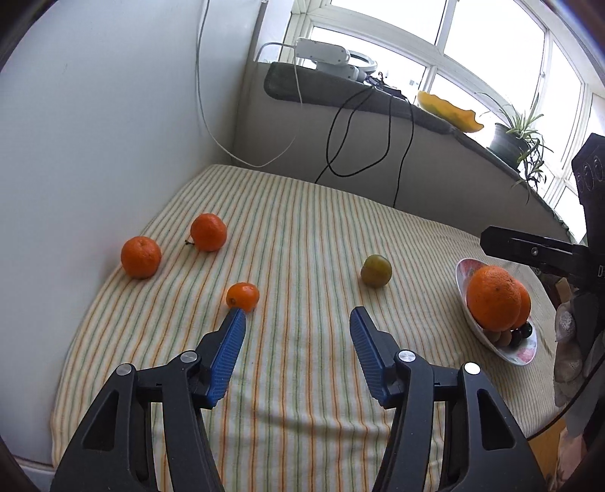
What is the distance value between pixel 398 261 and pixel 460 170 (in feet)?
1.301

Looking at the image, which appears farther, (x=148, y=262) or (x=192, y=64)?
(x=192, y=64)

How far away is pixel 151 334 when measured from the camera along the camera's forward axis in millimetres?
140

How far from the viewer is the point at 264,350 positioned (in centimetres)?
15.8

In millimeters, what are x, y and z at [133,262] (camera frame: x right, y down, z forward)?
(-138, 10, 160)

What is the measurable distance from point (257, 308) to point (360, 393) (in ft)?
0.348

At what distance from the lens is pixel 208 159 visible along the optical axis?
355mm

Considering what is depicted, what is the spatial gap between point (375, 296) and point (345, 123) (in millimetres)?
362

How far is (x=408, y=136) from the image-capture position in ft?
1.380

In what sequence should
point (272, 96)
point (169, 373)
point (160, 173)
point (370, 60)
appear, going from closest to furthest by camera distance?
point (169, 373) → point (160, 173) → point (272, 96) → point (370, 60)

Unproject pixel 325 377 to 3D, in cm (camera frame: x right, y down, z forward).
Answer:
(2.0, 9.1, 15.1)

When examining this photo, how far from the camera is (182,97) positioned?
20.6cm

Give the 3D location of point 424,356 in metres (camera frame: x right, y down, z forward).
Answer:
(0.117, 0.097, 0.176)

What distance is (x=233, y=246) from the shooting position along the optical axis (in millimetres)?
232

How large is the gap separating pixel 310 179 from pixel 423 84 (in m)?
1.064

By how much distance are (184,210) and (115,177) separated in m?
0.110

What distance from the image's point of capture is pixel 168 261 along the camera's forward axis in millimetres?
197

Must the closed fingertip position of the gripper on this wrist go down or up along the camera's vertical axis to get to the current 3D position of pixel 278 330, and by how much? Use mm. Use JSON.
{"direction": "down", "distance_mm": 27}

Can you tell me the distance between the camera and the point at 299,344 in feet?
0.550

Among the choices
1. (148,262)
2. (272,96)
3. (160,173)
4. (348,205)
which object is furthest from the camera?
(272,96)

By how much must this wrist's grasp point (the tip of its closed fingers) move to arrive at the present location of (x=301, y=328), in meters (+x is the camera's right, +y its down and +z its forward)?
(0.003, 0.026, 0.048)

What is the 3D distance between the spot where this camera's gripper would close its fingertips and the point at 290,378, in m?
0.056

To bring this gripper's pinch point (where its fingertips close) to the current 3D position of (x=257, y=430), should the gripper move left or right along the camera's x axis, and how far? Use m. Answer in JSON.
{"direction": "left", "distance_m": 0.025}

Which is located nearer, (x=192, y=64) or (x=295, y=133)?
(x=192, y=64)

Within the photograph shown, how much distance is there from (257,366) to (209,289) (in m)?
0.077

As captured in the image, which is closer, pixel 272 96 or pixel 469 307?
pixel 469 307

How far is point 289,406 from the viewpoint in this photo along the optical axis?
12.8 cm
